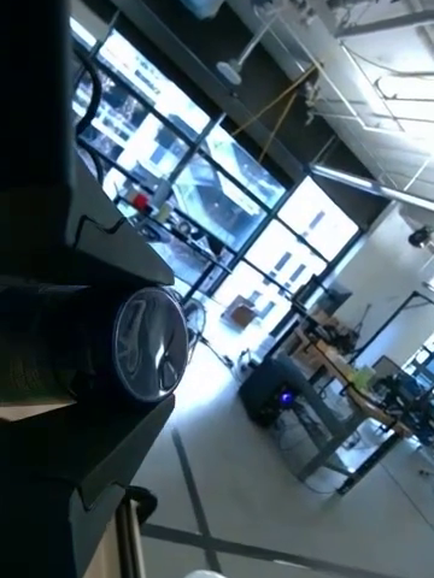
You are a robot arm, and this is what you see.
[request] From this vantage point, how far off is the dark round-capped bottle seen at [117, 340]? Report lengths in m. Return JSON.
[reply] {"result_m": 0.08}
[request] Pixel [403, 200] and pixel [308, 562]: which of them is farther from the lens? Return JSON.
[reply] {"result": "pixel [403, 200]"}
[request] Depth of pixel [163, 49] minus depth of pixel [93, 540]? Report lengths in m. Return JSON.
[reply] {"result_m": 4.11}
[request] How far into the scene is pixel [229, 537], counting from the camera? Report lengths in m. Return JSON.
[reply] {"result_m": 2.01}
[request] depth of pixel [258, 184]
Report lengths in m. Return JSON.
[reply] {"result_m": 4.78}
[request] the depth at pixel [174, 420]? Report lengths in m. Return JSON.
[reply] {"result_m": 2.66}
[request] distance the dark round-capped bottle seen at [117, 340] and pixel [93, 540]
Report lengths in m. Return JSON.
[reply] {"result_m": 0.04}
